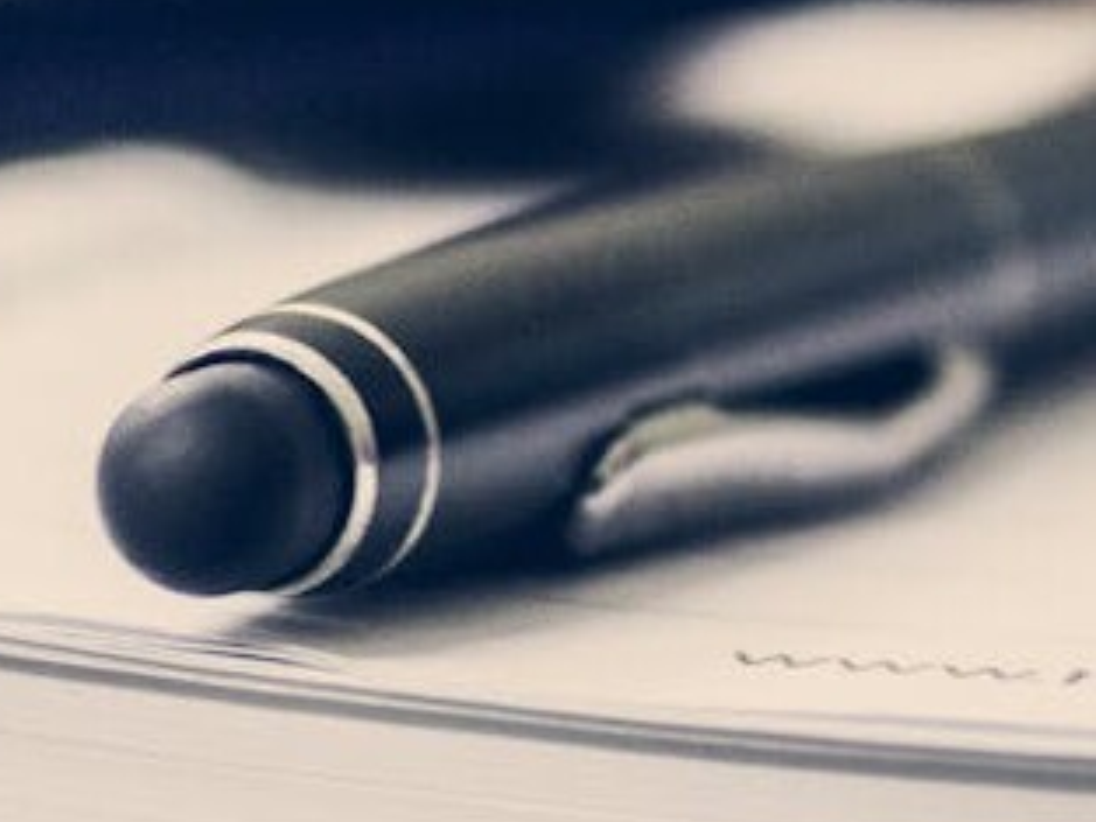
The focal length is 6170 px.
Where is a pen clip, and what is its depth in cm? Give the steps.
Position in the image: (768, 459)
Edges: (572, 512), (992, 397)
Span in pixels = √((992 − 572)² + (512 − 397)²) = 435 px
Actual span ≈ 1.5 cm
Distance = focal length × actual span / span in pixels = 6170 × 1.5 / 435 = 21.3 cm
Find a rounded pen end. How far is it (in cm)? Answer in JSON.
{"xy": [225, 480], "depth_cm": 19.9}
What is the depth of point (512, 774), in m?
0.201
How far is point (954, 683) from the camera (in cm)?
19.8
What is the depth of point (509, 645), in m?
0.204
